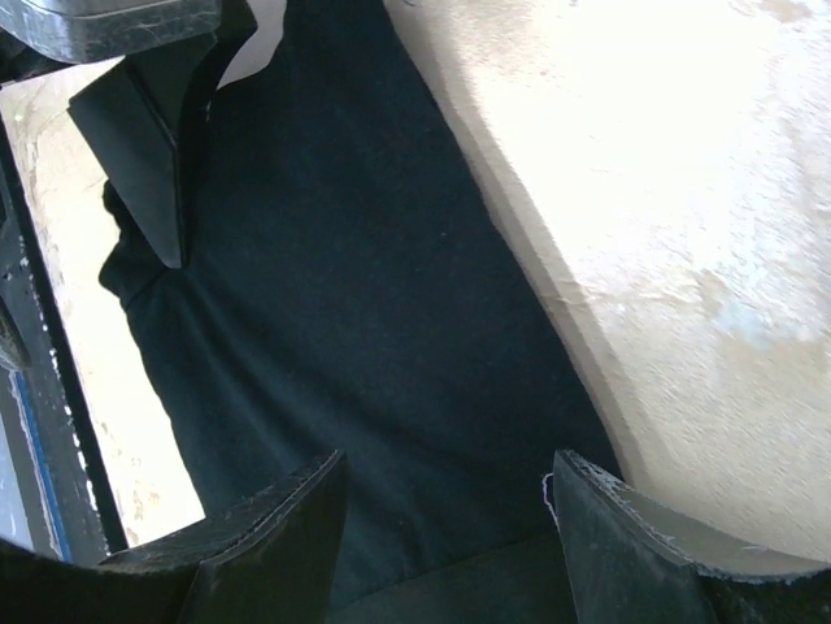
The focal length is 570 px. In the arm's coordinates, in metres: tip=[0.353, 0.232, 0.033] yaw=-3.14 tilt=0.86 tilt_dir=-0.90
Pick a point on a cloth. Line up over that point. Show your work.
Cloth: pixel (344, 330)
Spot straight below the gripper: (493, 436)
Gap right in the image ≈ -0.060 m
Gap up in the image ≈ 0.027 m
Image right, in the arm's axes = (cos(yaw), sin(yaw)) = (cos(-3.14), sin(-3.14)) = (-1.000, -0.002)
Image up, in the arm's axes = (-sin(yaw), cos(yaw)) = (0.002, -1.000)
Move = gap right × image right + gap up × image up = -0.060 × (-1.000, -0.002) + 0.027 × (0.002, -1.000) = (0.060, -0.027) m
Target = tip + move = (0.353, 0.232) + (0.060, -0.027) = (0.413, 0.205) m
Distance to move = √(0.060² + (-0.027)²) = 0.066 m
Already lined up (within 0.02 m)? 0.066 ≥ 0.02, so no
